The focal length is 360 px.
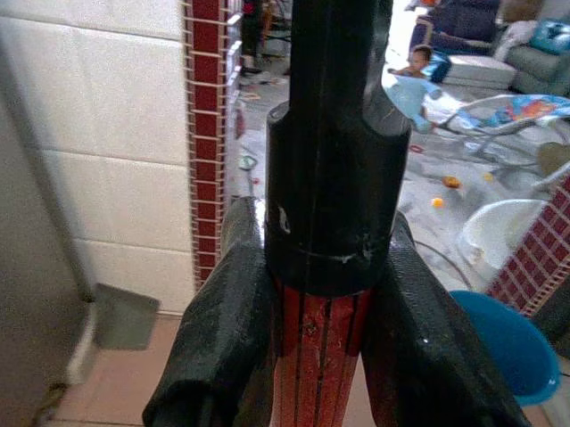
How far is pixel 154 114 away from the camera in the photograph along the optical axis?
662 millimetres

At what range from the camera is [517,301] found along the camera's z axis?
3.355ft

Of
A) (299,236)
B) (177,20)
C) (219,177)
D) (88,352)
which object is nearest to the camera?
(299,236)

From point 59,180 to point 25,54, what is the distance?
258mm

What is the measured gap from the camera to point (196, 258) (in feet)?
2.840

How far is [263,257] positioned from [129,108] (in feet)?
2.234

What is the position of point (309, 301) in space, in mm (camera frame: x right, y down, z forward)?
(4, 16, 67)

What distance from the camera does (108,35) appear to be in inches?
22.96

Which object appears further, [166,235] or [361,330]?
[166,235]

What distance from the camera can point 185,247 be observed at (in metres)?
0.863

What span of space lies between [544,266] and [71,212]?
1174mm

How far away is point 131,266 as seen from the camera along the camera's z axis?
92.0 cm

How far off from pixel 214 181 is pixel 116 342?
520mm

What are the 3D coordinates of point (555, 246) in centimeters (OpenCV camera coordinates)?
(68.4, 8.4, 91.3)

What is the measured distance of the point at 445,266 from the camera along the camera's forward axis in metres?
1.293

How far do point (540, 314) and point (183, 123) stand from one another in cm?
102.1

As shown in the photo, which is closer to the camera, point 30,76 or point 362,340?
point 362,340

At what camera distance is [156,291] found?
97.1 cm

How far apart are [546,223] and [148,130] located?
3.276 ft

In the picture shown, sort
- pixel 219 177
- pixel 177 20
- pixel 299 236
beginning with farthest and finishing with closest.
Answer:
pixel 219 177, pixel 177 20, pixel 299 236

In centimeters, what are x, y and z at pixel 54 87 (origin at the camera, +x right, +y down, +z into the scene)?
(-40.8, -22.3, 64.4)

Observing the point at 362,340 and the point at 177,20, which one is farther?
the point at 177,20

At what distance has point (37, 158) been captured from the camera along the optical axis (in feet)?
2.431
